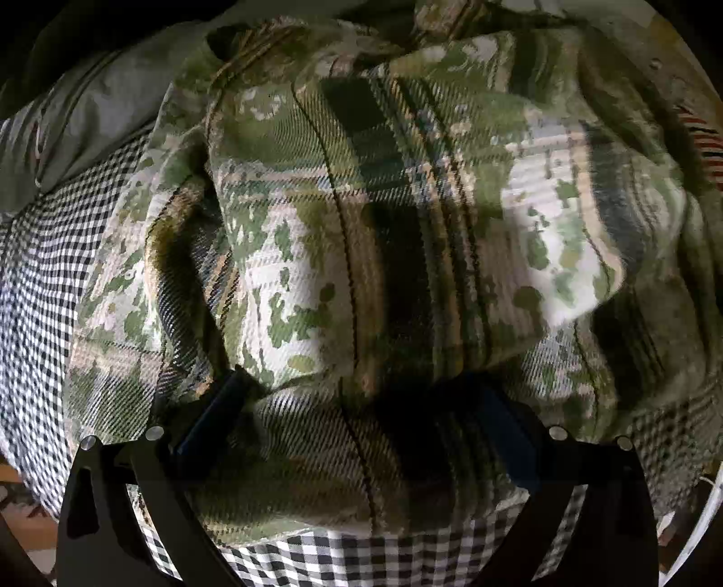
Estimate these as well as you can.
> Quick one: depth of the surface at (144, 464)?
0.076 metres.
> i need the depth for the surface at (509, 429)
0.109 metres.
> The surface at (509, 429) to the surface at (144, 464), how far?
0.166 metres.
